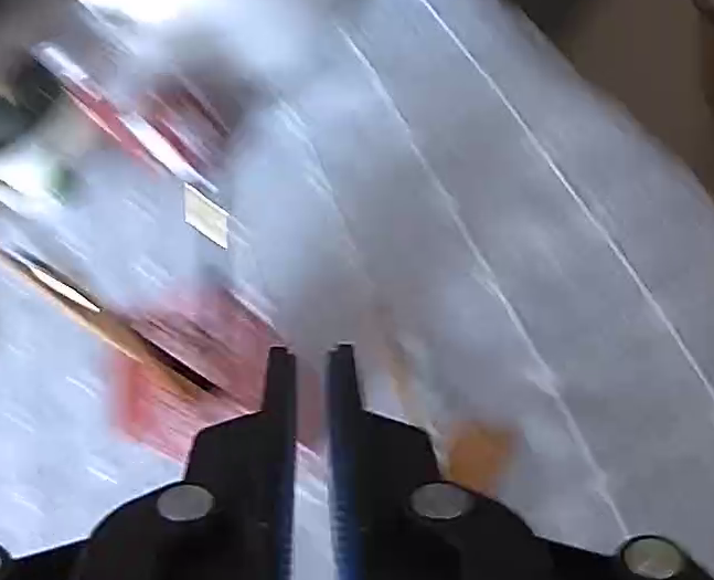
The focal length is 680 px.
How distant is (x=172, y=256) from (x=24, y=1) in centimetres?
38.4

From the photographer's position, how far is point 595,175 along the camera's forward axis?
1.316ft

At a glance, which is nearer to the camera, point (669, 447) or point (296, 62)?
point (669, 447)

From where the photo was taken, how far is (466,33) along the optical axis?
1.622ft

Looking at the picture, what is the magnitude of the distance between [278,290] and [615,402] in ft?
0.753

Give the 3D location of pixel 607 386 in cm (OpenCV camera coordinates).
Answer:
(13.2, 5.3, 34.2)

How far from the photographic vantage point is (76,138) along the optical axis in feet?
1.722

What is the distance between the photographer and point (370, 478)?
9.0cm

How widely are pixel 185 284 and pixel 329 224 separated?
0.378ft

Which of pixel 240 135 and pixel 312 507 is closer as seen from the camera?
pixel 312 507

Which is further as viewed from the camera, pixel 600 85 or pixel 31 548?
pixel 600 85

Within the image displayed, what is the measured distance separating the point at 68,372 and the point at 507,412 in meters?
0.326

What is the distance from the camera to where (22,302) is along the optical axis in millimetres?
543

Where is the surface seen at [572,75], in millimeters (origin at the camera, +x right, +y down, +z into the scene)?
(154, -147, 446)

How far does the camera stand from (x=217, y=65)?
51.2 cm

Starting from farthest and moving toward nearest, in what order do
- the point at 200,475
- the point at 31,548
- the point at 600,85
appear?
the point at 600,85
the point at 31,548
the point at 200,475

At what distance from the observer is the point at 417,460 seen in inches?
3.73

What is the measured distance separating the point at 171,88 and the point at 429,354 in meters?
0.259

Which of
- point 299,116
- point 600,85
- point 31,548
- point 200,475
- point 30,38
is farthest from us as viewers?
point 600,85

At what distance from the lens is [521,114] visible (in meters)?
0.442

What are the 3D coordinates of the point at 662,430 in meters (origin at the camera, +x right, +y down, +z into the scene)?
(0.155, 0.074, 0.318)

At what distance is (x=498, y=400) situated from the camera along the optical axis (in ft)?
1.191
